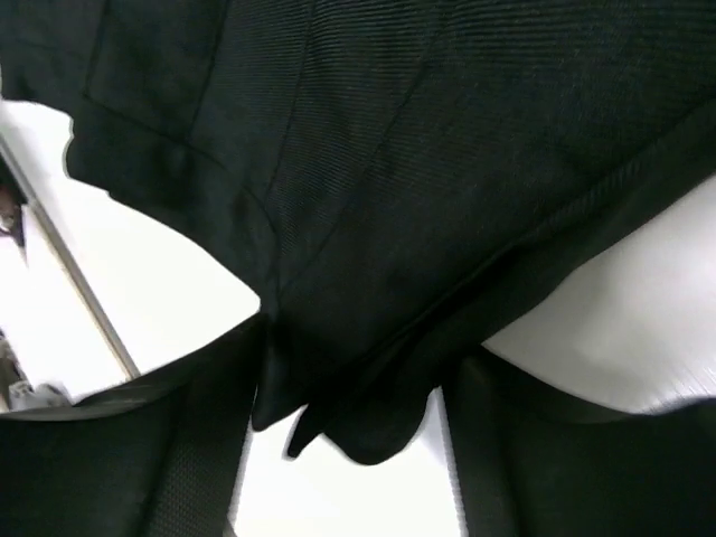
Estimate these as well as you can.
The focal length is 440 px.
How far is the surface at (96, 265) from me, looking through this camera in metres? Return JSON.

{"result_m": 0.34}

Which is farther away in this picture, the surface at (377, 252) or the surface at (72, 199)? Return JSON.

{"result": "surface at (72, 199)"}

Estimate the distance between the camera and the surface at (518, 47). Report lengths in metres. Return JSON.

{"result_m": 0.09}

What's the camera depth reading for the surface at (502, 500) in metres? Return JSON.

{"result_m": 0.07}

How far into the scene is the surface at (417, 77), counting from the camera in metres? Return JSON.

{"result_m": 0.10}

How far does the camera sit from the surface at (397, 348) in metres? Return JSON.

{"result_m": 0.13}

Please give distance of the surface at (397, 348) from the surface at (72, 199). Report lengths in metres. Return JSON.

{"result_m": 0.32}

